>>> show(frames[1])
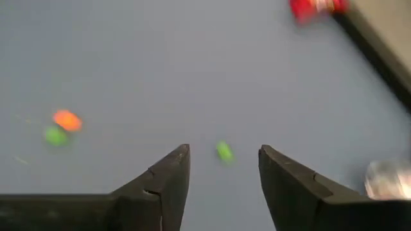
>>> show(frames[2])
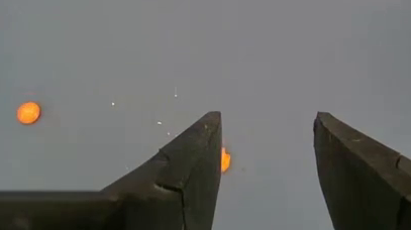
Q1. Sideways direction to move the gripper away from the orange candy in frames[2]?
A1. right

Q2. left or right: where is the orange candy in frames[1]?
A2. left

